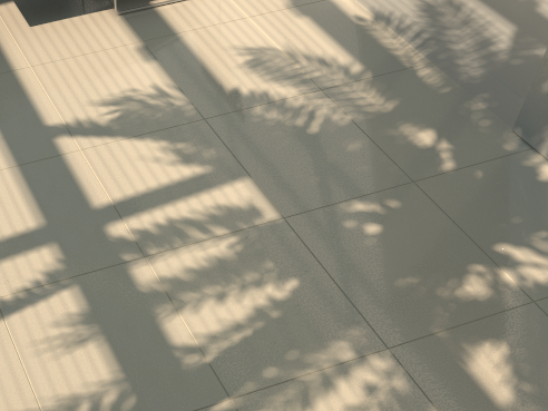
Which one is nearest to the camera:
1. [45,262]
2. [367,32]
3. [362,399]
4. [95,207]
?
[362,399]

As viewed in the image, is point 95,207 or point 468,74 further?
point 468,74

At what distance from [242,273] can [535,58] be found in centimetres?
295

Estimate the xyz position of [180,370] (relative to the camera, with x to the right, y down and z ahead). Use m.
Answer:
(-0.43, 0.77, 4.51)

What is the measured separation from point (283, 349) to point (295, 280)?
517 millimetres

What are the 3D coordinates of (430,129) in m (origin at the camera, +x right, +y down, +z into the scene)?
(0.94, -0.44, 6.24)

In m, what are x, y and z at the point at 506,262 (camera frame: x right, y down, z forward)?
(1.20, 0.31, 5.21)

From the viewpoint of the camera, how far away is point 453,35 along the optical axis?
7223mm

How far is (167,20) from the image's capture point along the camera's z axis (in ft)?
24.2

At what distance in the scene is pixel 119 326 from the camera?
474cm

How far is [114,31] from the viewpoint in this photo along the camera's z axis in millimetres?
7248

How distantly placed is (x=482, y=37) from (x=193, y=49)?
1.99m

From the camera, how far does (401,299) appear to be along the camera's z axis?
16.3ft

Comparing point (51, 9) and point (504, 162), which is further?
point (51, 9)

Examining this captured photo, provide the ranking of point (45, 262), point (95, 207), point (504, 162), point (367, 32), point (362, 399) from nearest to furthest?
point (362, 399) < point (45, 262) < point (95, 207) < point (504, 162) < point (367, 32)

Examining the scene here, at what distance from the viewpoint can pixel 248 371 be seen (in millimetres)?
4515

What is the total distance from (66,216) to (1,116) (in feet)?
3.96

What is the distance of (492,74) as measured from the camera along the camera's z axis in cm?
679

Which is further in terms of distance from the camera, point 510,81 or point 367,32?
point 367,32

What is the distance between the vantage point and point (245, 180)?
577 cm

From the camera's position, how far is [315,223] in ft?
17.9

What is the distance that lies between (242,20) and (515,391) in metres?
3.87

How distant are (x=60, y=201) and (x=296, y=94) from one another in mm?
1803
